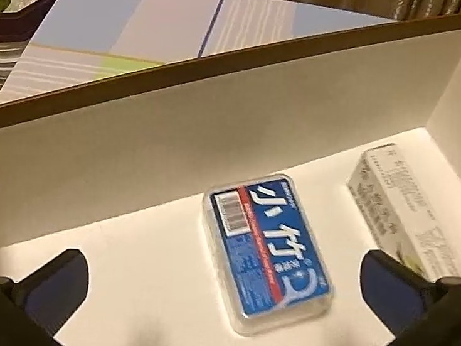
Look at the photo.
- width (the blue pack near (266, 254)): 0.055 m
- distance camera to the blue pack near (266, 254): 0.243 m
